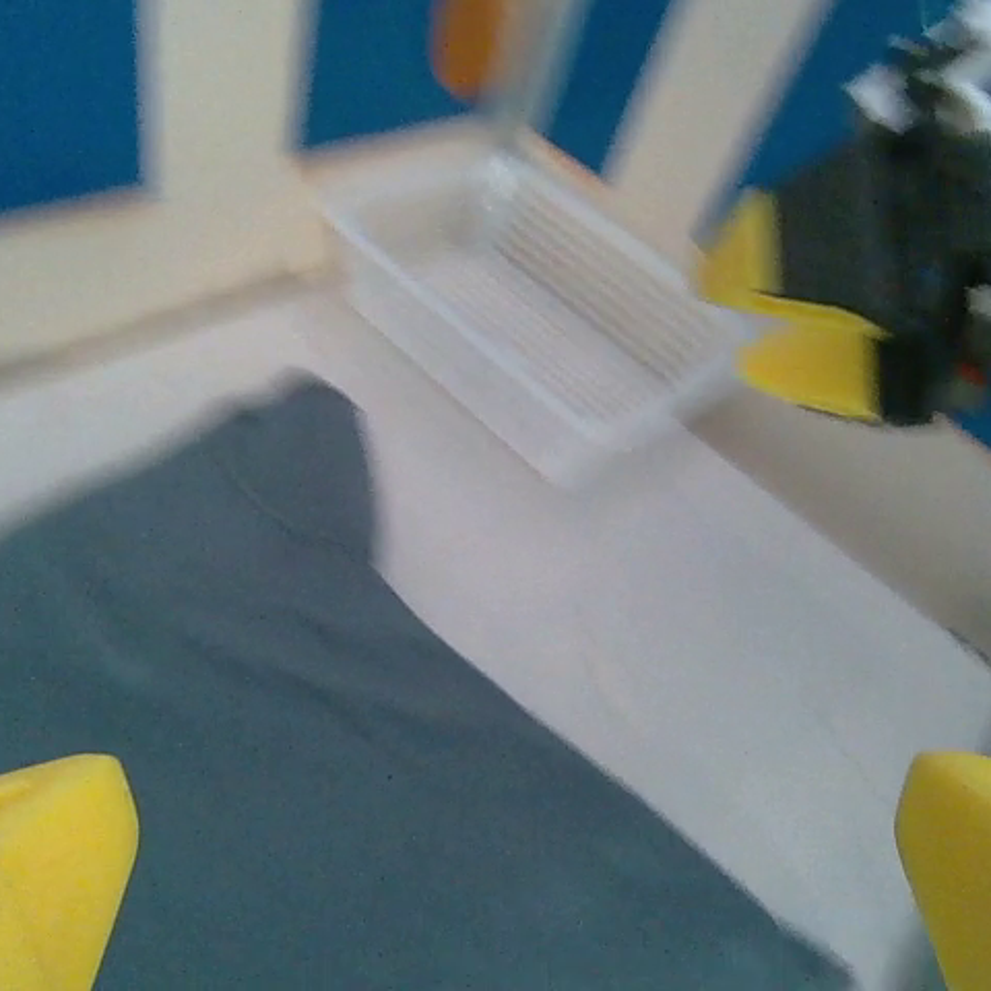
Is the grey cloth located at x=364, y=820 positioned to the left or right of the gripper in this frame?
left
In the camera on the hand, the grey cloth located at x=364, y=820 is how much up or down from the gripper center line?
down: 29.3 cm
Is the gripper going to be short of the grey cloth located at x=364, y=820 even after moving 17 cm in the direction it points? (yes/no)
yes
